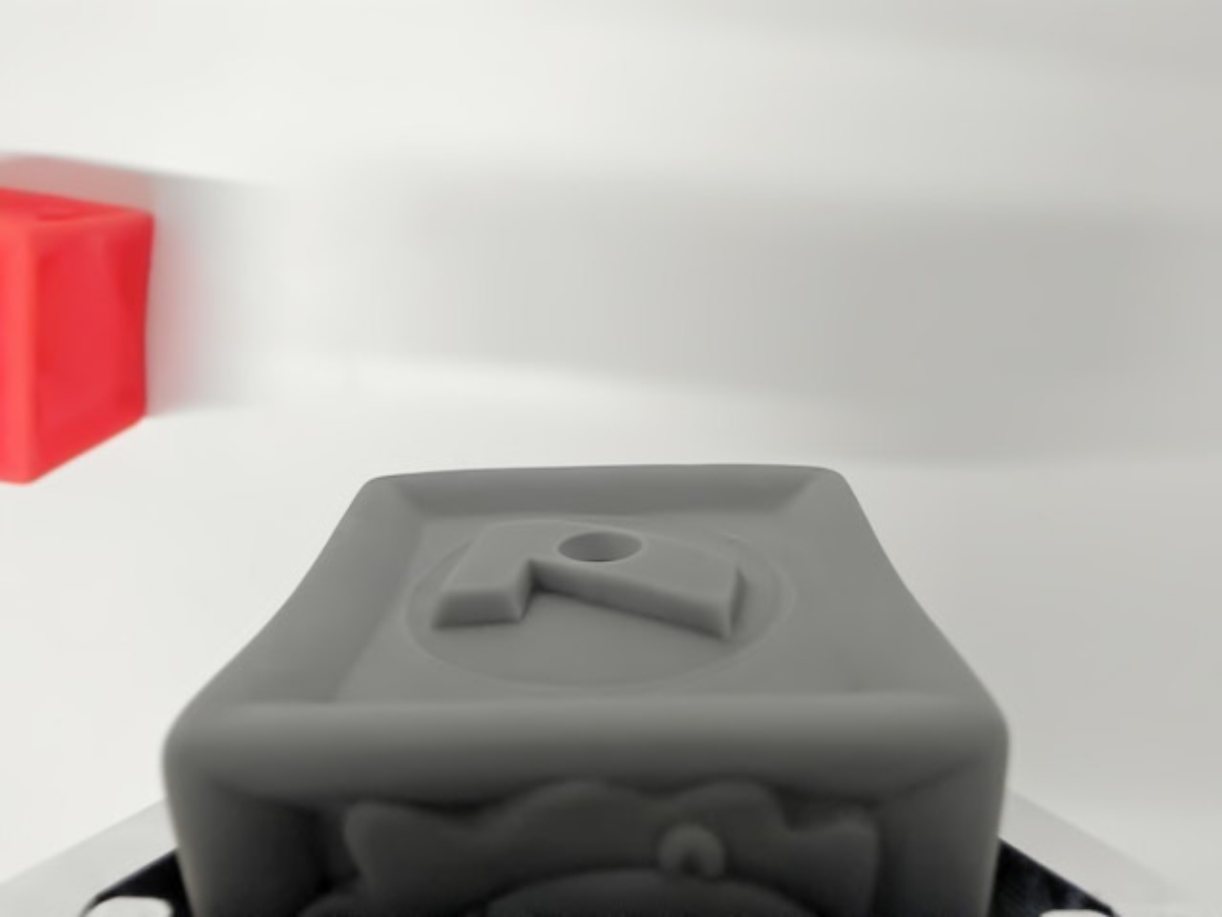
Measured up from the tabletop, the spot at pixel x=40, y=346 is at 1.9 in.
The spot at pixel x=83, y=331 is 1.2 in above the tabletop.
